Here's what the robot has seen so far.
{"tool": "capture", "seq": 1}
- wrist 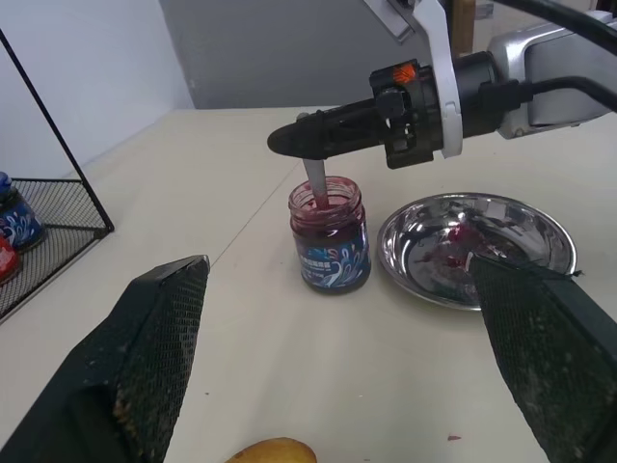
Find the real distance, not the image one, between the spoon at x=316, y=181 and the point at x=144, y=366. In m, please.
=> I get 0.212 meters.
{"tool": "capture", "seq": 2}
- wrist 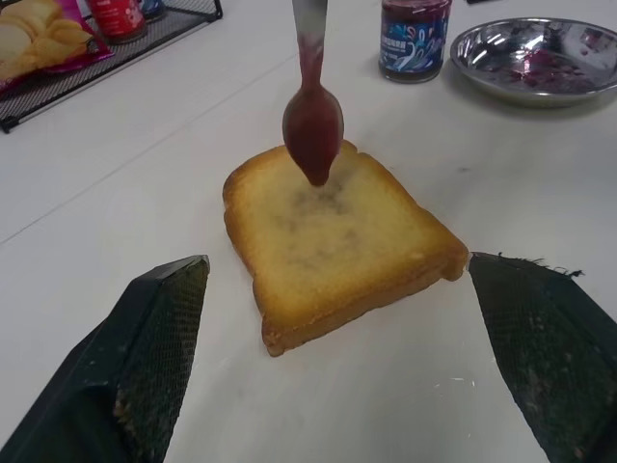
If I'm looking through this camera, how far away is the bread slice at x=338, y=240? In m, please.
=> It's 0.202 meters away.
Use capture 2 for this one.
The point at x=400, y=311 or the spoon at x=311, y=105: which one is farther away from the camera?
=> The point at x=400, y=311 is farther.
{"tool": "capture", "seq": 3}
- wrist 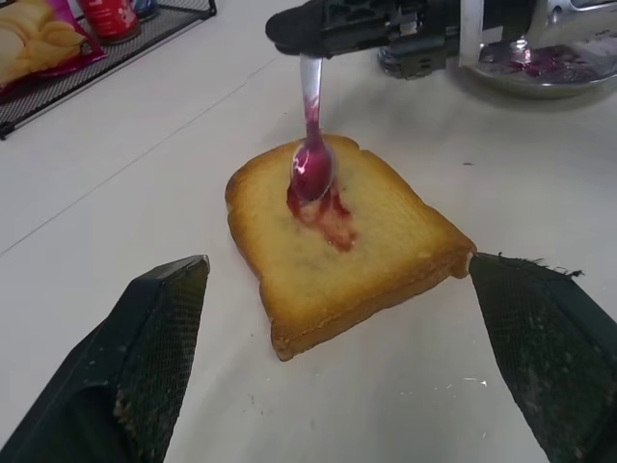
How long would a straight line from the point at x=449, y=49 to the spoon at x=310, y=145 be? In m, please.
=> That's roughly 0.085 meters.
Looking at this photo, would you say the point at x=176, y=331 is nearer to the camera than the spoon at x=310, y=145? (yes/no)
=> yes
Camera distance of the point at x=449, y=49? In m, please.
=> About 0.187 meters from the camera.
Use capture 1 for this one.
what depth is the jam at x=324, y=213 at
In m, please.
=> Roughly 0.262 meters from the viewpoint.
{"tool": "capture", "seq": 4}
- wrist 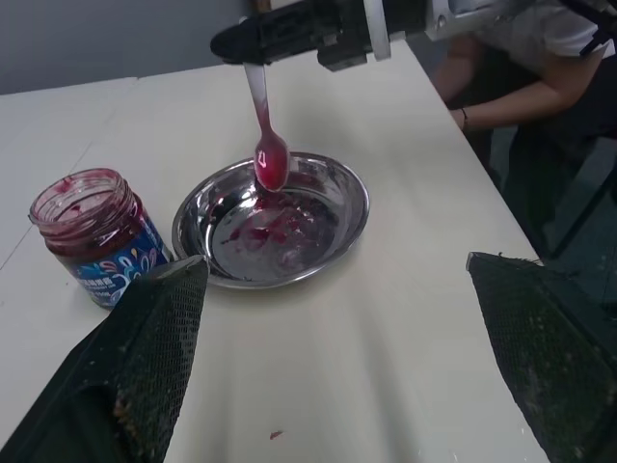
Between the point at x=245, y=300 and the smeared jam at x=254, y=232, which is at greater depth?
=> The smeared jam at x=254, y=232 is further away.
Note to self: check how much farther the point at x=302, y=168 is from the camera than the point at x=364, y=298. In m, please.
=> The point at x=302, y=168 is farther by 0.067 meters.
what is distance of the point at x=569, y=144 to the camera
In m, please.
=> Estimated at 0.835 meters.
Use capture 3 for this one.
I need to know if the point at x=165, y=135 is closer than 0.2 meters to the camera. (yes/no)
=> no
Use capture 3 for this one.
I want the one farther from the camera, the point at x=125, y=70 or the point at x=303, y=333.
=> The point at x=125, y=70 is more distant.
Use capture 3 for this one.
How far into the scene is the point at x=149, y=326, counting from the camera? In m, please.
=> It's 0.067 meters away.
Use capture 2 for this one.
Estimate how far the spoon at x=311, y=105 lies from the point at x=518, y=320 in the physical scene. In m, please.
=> Roughly 0.117 meters in a straight line.
